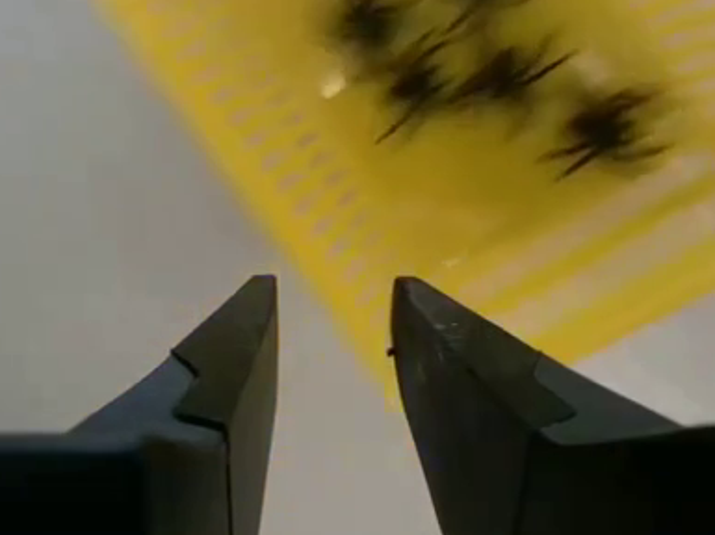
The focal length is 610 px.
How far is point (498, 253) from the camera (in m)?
0.178
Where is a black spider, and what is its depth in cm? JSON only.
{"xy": [602, 129], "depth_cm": 16.7}
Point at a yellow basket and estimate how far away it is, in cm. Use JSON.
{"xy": [582, 255], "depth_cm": 16.2}
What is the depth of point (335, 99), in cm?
18.2
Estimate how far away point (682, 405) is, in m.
0.183
